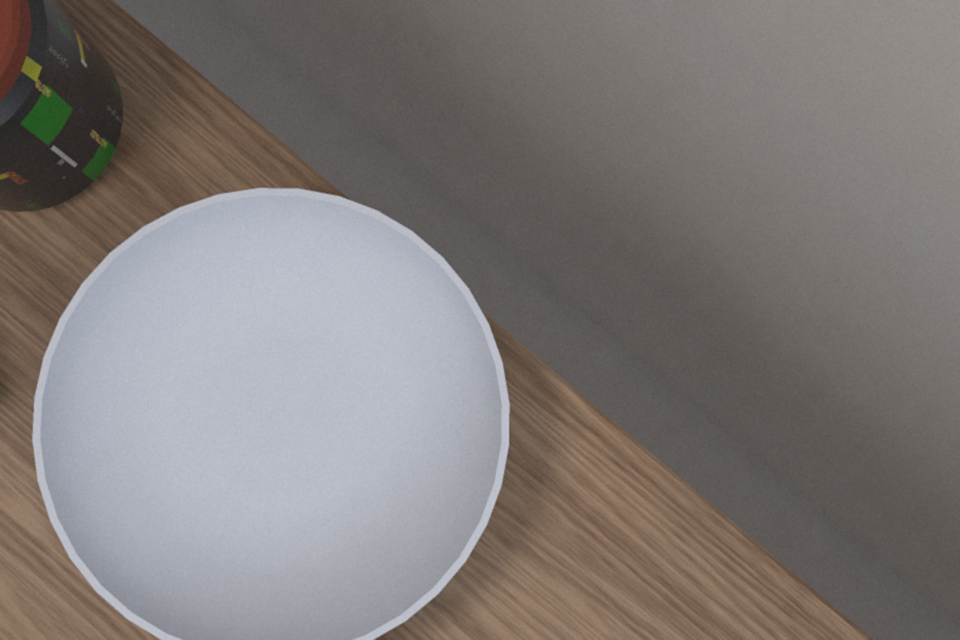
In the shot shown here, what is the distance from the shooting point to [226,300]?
533 millimetres

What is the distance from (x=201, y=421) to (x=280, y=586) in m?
0.078

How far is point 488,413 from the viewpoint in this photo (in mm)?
506

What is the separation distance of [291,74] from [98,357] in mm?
939

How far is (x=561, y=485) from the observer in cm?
53.8

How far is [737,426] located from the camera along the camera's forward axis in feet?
4.244

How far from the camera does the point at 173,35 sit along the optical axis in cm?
140.5

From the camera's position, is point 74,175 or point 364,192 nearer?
point 74,175

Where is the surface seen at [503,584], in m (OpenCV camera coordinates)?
(0.010, 0.113, 0.532)

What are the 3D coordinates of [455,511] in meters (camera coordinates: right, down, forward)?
(-0.010, 0.078, 0.509)

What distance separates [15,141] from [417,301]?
169 mm

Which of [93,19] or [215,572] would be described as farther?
[93,19]

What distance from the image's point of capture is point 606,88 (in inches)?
27.94

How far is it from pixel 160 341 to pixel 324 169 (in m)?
0.884

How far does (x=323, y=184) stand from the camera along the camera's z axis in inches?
21.61

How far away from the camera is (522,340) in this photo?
4.523 feet

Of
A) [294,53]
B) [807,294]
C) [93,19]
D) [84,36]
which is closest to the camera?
[84,36]

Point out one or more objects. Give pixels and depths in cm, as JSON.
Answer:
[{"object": "bowl", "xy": [271, 421], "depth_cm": 53.3}]
